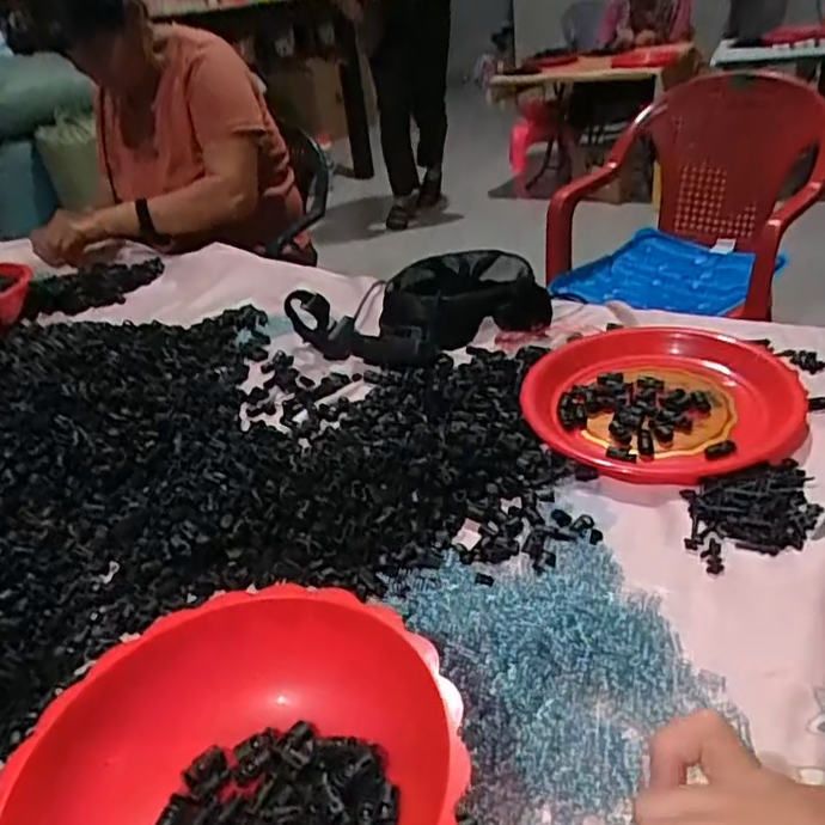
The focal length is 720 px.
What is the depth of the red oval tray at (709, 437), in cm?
73.0
